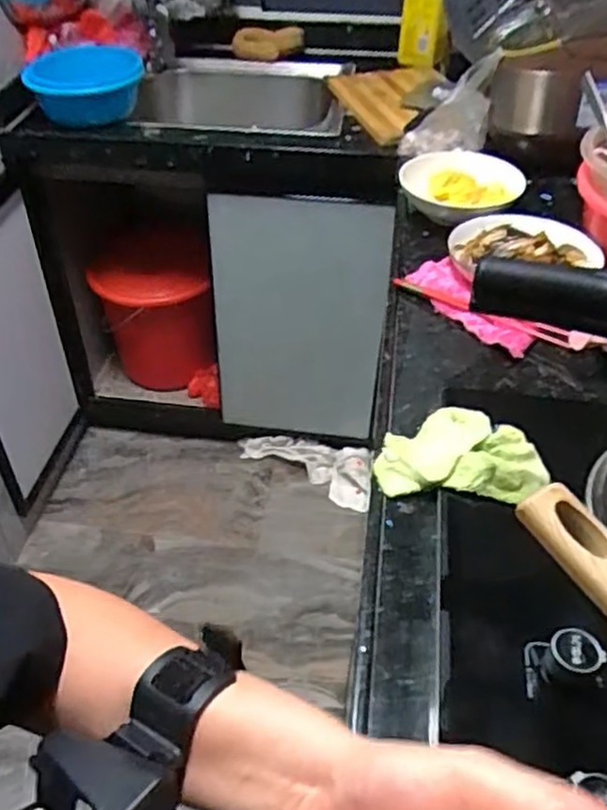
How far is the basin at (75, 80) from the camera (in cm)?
127.4
